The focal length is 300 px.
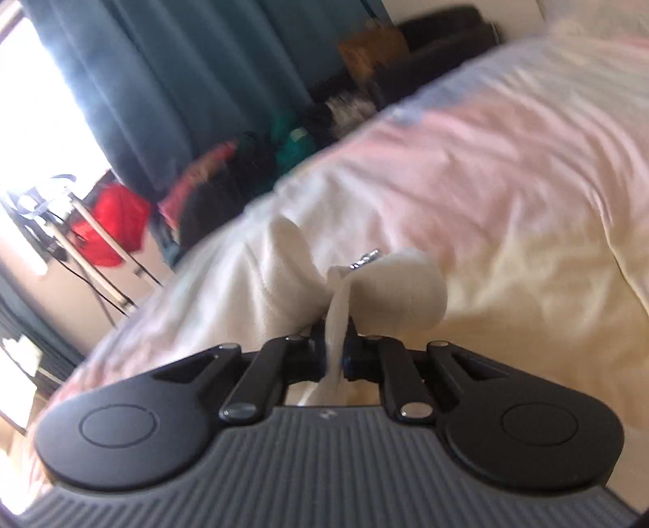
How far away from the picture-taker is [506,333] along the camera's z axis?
165 millimetres

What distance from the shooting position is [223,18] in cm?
103.2

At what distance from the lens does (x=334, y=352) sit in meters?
0.100

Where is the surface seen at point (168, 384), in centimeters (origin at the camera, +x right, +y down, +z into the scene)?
(-3.9, 3.1, 6.0)

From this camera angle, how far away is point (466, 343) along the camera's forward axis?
17.7 cm

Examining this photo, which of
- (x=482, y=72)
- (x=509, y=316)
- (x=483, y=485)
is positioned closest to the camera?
(x=483, y=485)

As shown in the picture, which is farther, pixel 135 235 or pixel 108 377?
pixel 135 235

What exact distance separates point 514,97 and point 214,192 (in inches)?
31.80

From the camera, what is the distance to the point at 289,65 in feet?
4.006

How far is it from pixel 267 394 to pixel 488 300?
0.177 meters

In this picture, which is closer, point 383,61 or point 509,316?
point 509,316

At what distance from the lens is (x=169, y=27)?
0.946 meters

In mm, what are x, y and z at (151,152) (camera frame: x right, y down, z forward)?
(-788, -444, 1119)

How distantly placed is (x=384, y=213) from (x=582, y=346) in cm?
22.0

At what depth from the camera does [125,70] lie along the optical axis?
36.87 inches

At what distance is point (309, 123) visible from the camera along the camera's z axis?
1.034 meters

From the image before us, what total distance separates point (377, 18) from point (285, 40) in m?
0.565

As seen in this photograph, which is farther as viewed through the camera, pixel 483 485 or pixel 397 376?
pixel 397 376

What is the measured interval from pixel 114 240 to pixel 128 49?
880 mm

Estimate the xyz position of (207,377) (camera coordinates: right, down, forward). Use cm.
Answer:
(-3.1, 3.1, 6.7)

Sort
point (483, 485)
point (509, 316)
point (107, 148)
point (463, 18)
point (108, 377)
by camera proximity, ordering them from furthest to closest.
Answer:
point (107, 148) → point (463, 18) → point (108, 377) → point (509, 316) → point (483, 485)

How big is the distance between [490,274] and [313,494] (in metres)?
0.206

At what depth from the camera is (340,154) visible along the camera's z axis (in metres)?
0.448
